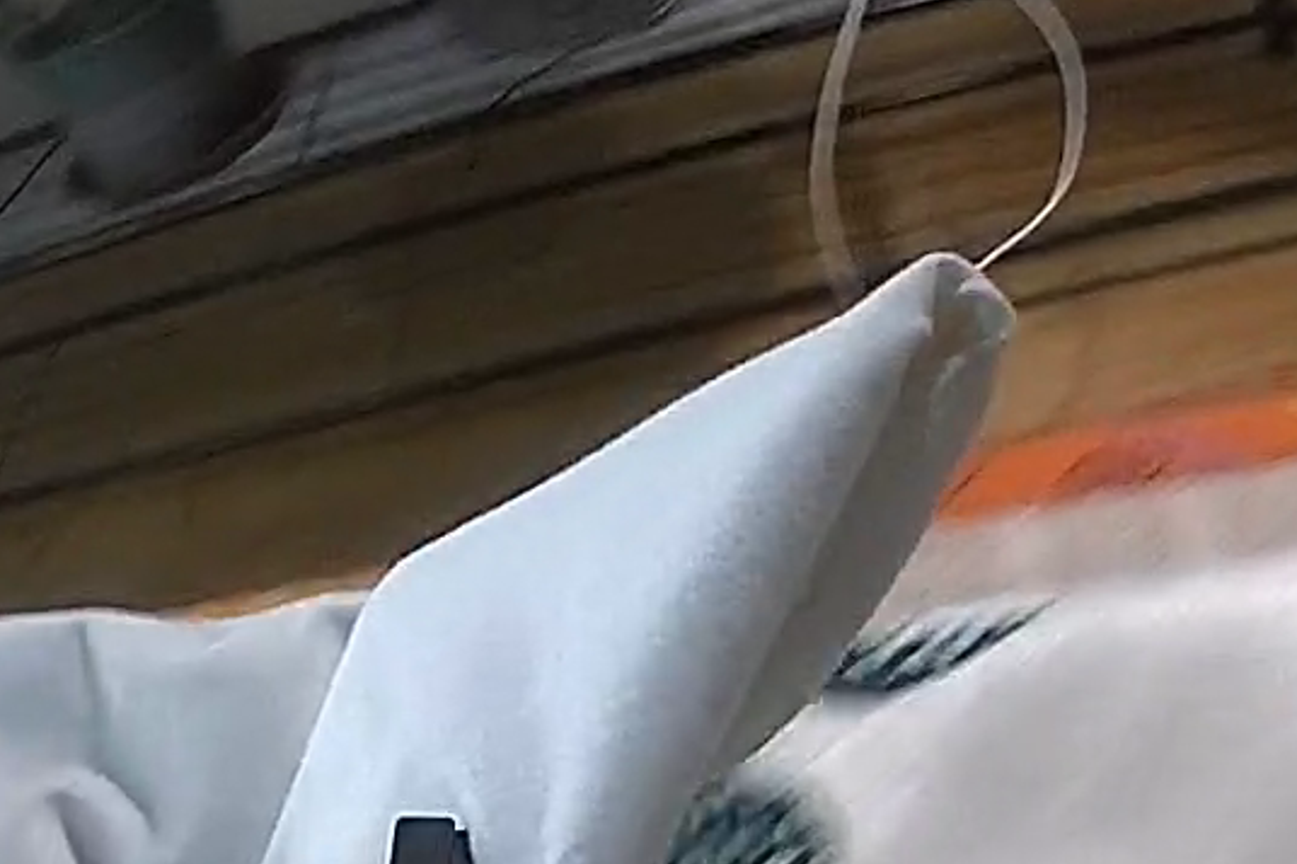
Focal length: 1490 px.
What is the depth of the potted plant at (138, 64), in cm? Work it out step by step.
Physical size ≈ 14.0 cm
Edges: (46, 115), (224, 17)
Apparent size = sqrt((224 - 46)^2 + (115 - 17)^2) = 203 px
Depth = focal length * physical size / apparent size = 1490 * 14.0 / 203 = 102.8 cm
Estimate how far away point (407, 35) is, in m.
1.073
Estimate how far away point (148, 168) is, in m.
0.985
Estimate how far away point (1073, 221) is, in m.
1.013
